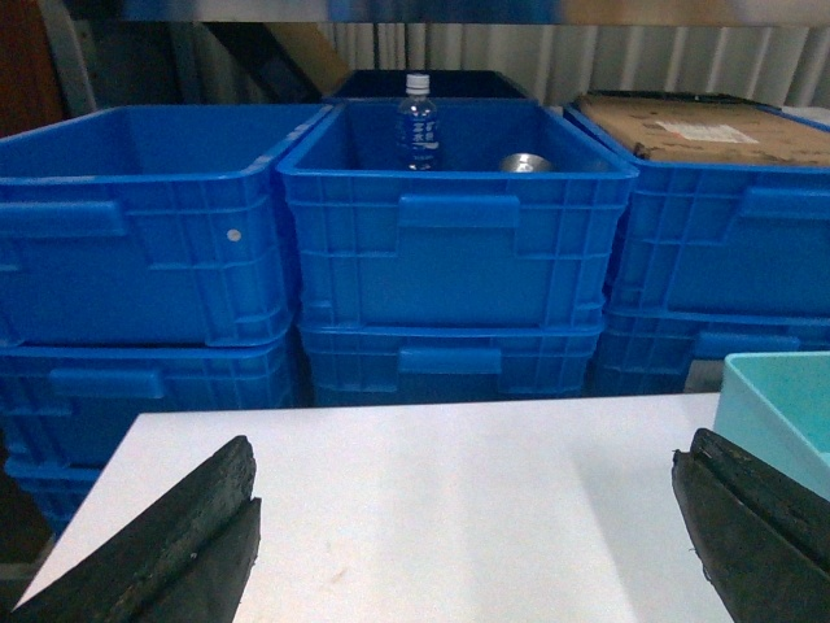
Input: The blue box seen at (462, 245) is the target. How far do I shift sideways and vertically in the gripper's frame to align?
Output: 2.6 cm to the right and 11.2 cm down.
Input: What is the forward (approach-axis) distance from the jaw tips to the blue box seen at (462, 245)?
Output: 37.4 cm.
